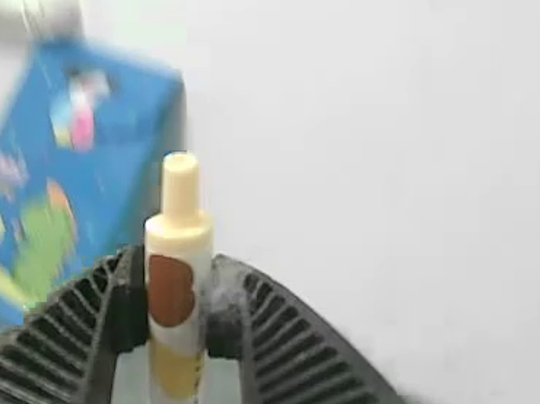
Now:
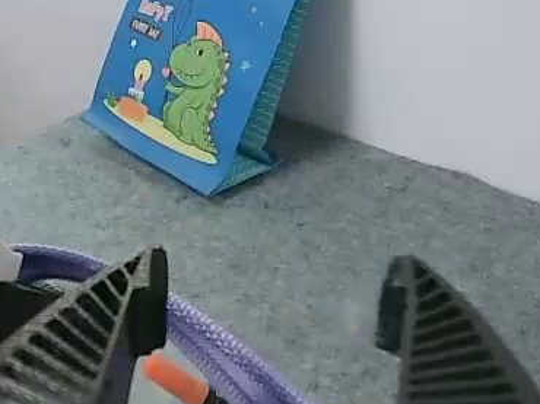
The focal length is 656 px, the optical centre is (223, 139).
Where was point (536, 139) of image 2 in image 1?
[328, 304]
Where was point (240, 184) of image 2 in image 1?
hidden
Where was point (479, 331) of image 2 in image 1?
on the gripper
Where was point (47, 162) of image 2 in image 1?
out of view
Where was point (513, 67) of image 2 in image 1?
[309, 246]
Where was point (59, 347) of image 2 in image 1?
on the gripper
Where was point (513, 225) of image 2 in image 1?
hidden
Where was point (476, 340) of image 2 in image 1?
on the gripper
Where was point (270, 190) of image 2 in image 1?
hidden
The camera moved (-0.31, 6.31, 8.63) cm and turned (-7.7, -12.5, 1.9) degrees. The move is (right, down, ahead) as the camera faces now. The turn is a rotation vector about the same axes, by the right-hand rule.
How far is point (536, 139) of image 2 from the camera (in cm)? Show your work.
In image 1: (328, 304)
Lens distortion: small
With the camera's turn undone = (328, 304) rotated by (7.7, 12.5, -1.9) degrees = (482, 214)
Shift in y = 214 - 139 = 75 px
Pixels from centre = 214 - 139 = 75 px
Depth = (focal length × move down - pixels from centre × move ahead) / shift = (656 × 6.31 - 75 × 8.63) / 75 = (4139.36 - 647.25) / 75 = 3492.11 / 75 = 46.6 cm
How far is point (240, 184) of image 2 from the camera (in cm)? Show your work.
In image 1: hidden, so can't triangulate
Estimated depth ≈ 54.7 cm
